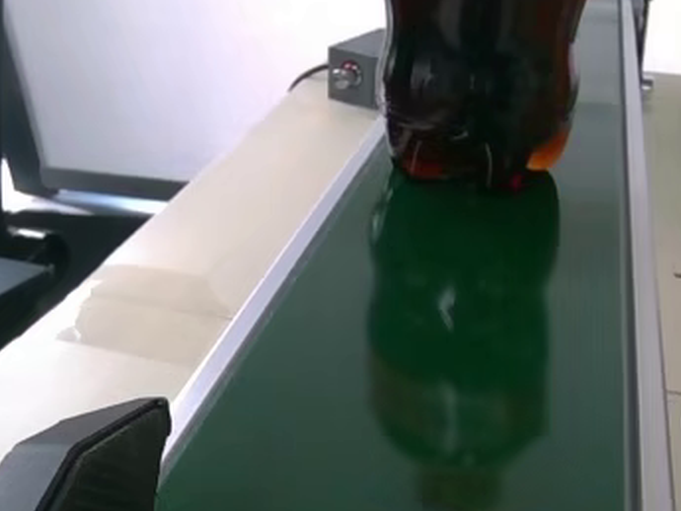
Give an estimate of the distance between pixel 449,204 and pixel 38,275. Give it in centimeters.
It's about 37 cm.
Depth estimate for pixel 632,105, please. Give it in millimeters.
The depth is 314 mm.
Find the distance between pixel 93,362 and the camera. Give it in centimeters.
Roughly 29 cm.
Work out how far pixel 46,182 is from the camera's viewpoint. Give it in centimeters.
The depth is 99 cm.
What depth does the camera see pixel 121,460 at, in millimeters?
It's about 82 mm away.
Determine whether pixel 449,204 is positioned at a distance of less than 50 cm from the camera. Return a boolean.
True
